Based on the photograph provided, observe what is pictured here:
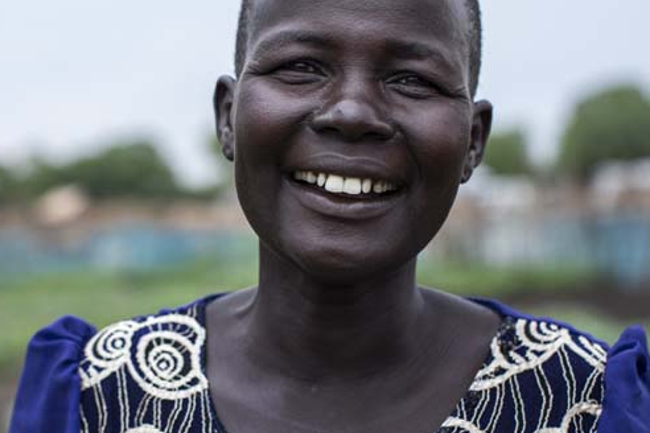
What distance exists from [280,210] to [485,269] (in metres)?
15.8

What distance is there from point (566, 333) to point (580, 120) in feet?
67.7

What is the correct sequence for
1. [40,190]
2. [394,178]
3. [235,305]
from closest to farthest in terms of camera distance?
[394,178] → [235,305] → [40,190]

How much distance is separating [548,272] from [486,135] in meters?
14.4

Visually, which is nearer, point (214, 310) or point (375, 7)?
point (375, 7)

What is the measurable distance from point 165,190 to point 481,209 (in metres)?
21.3

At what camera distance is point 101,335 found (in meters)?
1.42

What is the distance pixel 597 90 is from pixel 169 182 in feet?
61.5

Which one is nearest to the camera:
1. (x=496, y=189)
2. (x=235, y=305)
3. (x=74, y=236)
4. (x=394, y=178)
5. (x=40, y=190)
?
(x=394, y=178)

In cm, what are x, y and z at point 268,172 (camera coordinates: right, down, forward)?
(-7, -5, 123)

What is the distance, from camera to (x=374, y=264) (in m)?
1.22

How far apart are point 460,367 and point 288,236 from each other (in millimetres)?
300

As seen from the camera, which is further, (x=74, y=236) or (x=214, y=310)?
(x=74, y=236)

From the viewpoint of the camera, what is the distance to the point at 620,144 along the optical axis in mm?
20222

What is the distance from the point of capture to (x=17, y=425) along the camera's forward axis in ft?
4.45

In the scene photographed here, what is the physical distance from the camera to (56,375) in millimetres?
1362

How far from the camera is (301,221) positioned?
1.22 metres

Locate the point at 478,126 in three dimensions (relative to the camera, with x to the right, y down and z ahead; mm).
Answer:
(199, -117, 1341)

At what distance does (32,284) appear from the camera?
824 inches

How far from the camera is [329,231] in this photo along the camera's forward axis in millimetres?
1208

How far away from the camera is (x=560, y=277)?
15.0m

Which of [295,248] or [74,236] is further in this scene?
[74,236]

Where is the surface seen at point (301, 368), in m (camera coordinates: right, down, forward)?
(-0.03, 0.21, 1.34)
